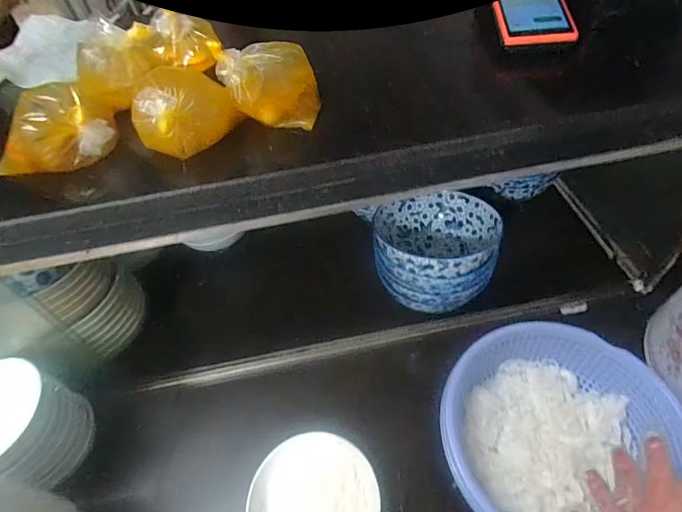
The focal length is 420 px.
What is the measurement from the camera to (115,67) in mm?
478

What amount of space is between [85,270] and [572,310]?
2.637 feet

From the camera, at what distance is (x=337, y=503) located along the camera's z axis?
1.826 ft

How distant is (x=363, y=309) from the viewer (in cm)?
101.0

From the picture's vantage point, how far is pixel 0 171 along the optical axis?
44.3 centimetres

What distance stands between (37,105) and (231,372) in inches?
19.67

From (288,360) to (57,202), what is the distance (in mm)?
446

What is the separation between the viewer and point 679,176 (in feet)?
2.152

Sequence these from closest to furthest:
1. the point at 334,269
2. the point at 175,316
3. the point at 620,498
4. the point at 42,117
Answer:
the point at 620,498, the point at 42,117, the point at 175,316, the point at 334,269

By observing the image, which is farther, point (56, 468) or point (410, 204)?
point (410, 204)

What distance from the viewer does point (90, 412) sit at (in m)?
0.619

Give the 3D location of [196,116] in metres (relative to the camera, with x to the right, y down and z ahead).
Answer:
(-0.149, -0.144, 0.428)

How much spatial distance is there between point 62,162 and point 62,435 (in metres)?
0.384

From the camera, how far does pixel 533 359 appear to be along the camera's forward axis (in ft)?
2.085

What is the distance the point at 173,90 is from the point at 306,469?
508 mm

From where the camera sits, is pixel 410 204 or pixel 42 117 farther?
pixel 410 204

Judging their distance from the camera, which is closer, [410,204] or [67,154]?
[67,154]

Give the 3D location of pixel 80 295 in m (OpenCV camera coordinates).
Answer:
(-0.379, 0.058, 0.604)

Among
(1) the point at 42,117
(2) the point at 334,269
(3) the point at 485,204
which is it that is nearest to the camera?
(1) the point at 42,117

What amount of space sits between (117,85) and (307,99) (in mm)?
224

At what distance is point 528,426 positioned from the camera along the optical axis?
586 mm

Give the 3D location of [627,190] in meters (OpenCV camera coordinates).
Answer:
(0.519, -0.119, 0.754)

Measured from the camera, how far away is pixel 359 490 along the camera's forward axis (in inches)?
22.39
